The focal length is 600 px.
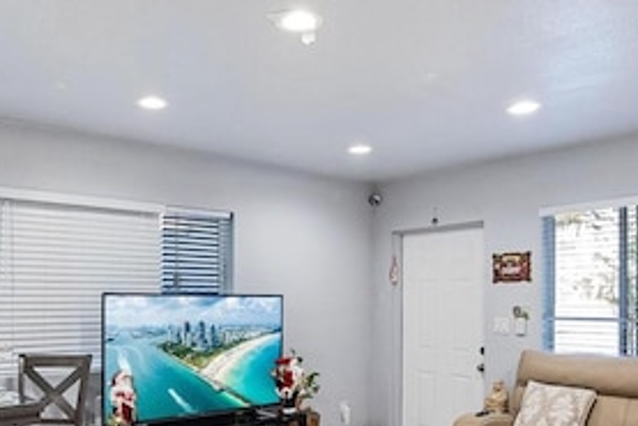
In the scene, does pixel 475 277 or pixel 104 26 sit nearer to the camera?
pixel 104 26

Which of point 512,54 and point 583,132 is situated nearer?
point 512,54

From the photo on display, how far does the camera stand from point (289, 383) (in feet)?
14.7

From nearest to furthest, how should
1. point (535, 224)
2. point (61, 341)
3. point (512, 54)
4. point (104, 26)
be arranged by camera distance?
point (104, 26)
point (512, 54)
point (61, 341)
point (535, 224)

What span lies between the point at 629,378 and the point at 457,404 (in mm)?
1574

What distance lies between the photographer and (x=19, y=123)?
3804 mm

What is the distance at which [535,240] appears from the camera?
15.9ft

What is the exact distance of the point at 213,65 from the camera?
3036mm

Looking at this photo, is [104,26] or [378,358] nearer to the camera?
[104,26]

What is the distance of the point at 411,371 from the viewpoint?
5628 mm

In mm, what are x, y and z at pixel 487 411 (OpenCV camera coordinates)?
(1240, 1514, 4502)

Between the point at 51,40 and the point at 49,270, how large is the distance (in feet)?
5.83

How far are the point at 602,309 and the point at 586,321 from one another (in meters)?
0.13

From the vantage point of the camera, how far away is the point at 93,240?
4.09 meters

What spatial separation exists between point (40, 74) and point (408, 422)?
435cm

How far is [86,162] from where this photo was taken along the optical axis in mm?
4098

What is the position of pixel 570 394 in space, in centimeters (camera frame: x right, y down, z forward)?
(163, 123, 404)

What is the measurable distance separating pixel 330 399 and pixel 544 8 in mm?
3792

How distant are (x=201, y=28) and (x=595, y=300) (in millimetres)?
3443

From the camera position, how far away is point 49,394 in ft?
10.8

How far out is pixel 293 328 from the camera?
203 inches

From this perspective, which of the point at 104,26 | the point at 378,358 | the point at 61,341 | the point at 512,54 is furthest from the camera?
the point at 378,358

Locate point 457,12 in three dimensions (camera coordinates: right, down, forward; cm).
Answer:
(52, -76, 262)
